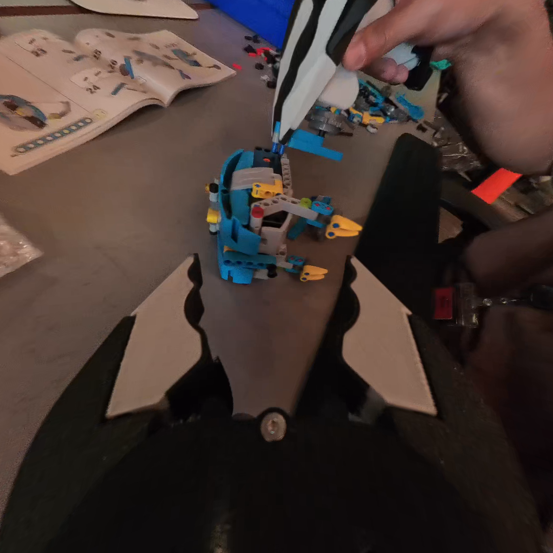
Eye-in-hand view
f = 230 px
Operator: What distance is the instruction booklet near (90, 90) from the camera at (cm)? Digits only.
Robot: 24.3
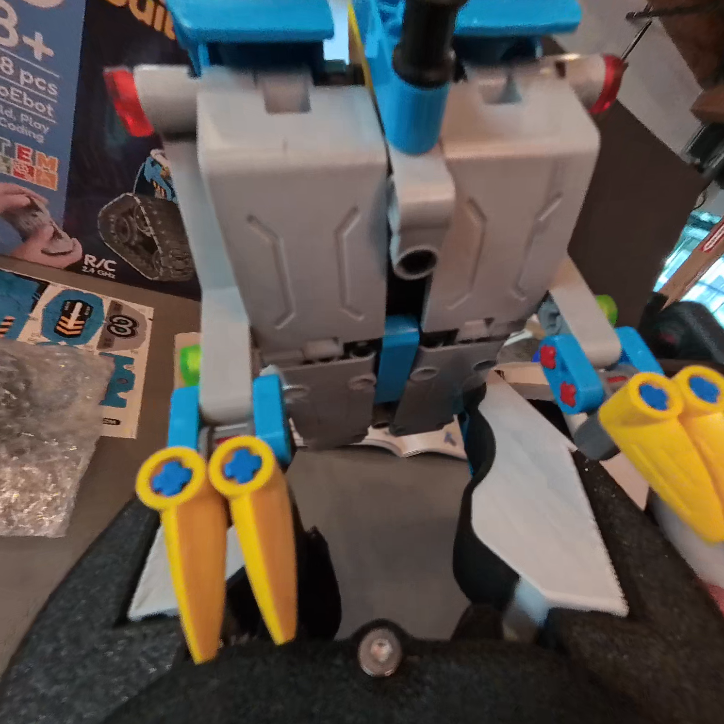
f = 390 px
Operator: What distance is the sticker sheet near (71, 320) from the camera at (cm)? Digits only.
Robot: 30.5
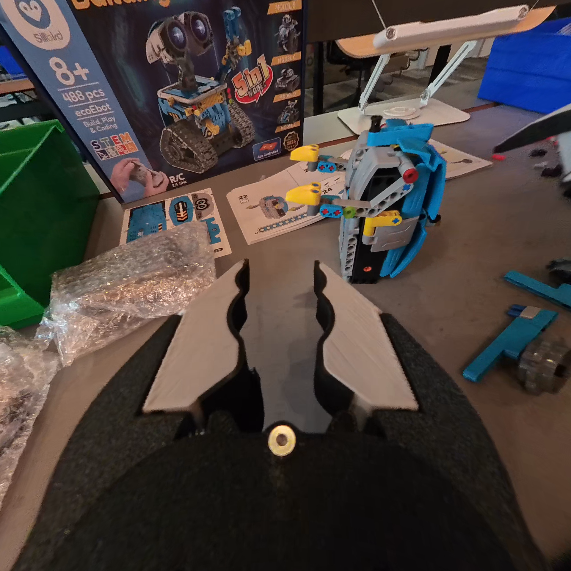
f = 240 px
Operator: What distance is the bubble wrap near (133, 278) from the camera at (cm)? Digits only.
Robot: 19.5
